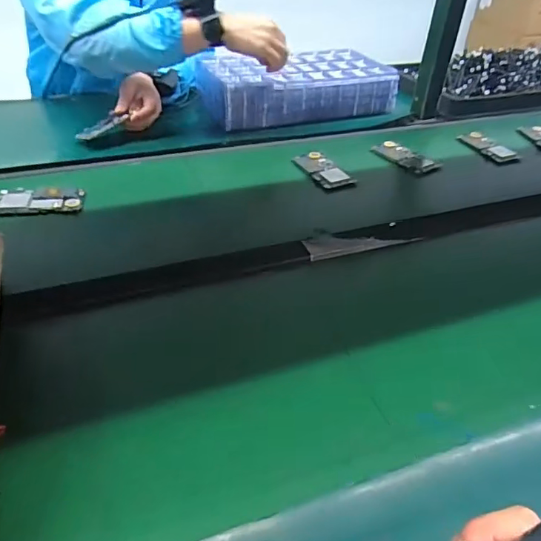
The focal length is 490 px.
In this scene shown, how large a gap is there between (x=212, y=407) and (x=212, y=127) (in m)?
0.622

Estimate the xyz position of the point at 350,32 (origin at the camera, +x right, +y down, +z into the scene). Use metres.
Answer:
(0.216, -0.646, 1.335)

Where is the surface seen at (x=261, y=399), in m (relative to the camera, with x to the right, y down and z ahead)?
(-0.009, 0.126, 0.484)

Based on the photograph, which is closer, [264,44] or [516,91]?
[264,44]

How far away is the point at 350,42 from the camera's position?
1.347 meters

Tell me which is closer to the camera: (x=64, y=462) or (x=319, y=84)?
(x=64, y=462)

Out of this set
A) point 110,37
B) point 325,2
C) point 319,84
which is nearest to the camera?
point 110,37

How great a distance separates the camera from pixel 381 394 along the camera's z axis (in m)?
0.475

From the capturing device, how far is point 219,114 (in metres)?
0.940

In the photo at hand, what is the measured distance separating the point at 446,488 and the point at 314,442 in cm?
11.5

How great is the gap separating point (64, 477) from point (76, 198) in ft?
1.450

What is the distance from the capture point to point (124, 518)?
0.387 m

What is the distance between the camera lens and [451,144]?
95.8 centimetres

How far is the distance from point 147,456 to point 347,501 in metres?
0.174

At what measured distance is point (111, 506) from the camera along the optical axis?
1.288 feet

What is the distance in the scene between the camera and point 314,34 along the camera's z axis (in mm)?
1361

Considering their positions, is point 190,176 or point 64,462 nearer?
point 64,462

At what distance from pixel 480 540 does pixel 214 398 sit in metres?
0.289

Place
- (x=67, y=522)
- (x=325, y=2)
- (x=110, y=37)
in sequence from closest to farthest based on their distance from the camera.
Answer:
(x=67, y=522)
(x=110, y=37)
(x=325, y=2)

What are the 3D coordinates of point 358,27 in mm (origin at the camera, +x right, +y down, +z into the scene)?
(235, -650, 1320)

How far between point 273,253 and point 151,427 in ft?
0.971

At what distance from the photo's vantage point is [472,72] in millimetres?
1109

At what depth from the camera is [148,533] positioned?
0.383m
